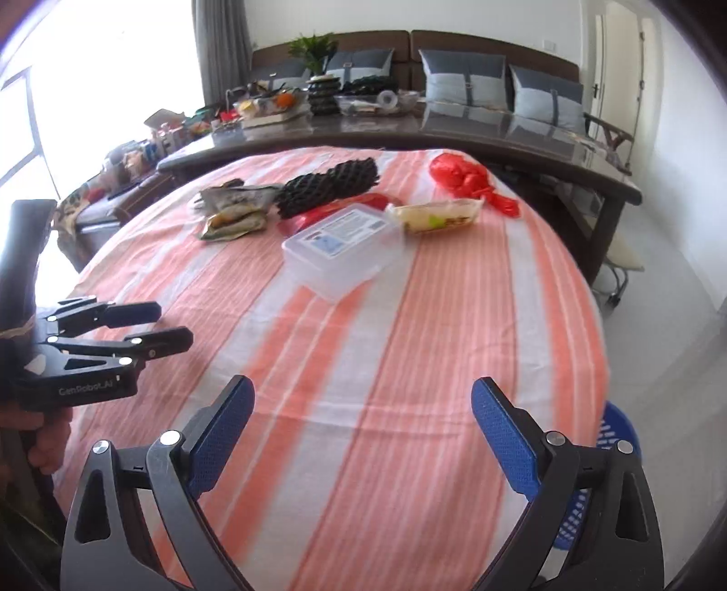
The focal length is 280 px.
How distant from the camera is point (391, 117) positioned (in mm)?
602

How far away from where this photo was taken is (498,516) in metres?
0.094

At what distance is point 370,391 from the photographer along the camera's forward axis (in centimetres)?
15.5

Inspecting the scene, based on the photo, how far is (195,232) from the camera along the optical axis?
0.990 ft

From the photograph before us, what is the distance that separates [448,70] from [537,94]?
2.002ft

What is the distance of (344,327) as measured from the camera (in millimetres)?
188

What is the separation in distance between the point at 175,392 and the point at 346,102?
768 mm

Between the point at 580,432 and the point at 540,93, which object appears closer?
the point at 580,432

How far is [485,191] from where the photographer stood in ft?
0.869

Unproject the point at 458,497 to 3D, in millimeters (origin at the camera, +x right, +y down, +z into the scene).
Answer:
(48, 95, 105)

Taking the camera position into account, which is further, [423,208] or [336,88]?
[336,88]

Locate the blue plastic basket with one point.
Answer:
[619,425]

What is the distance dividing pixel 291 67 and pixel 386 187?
6.711ft

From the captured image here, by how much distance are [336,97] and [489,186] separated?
1.948 feet

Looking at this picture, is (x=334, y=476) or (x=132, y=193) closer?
(x=334, y=476)

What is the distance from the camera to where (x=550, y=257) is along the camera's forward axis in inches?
8.61

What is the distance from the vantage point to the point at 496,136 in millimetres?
486

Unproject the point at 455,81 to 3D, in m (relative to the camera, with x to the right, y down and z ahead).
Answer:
(0.611, -1.393, 1.301)
